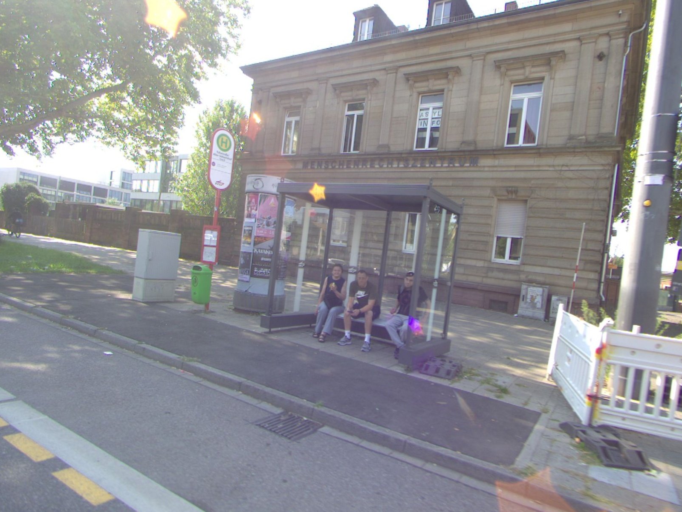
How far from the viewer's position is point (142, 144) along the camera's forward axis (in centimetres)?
2705

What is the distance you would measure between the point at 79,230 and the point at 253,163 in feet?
55.4

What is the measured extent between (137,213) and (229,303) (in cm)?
1957

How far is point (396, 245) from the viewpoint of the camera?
53.7 ft

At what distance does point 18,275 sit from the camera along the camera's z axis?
1085 cm

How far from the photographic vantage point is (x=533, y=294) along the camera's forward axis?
13.2 m

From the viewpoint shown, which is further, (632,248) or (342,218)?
(342,218)

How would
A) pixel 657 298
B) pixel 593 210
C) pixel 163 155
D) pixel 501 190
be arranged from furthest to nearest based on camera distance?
pixel 163 155
pixel 501 190
pixel 593 210
pixel 657 298

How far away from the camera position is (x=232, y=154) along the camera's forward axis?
8.71 meters

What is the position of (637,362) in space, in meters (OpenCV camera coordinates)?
(2.84, 0.98, 3.95)

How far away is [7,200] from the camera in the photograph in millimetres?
36419

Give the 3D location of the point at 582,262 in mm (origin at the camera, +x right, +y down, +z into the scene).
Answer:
(7463, 197, 12836)

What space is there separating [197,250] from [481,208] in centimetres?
1527

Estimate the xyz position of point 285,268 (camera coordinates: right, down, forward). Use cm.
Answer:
(-119, 26, 903)

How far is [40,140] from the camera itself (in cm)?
3092

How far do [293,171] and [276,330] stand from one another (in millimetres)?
13082

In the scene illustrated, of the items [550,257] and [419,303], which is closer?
[419,303]

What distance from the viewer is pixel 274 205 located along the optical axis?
8768 millimetres

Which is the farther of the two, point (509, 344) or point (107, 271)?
point (107, 271)

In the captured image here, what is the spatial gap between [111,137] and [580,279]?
2272 cm

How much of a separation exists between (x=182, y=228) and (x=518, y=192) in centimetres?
1803

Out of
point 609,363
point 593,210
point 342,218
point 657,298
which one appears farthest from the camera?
point 342,218

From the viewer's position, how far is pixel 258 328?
7.51 meters
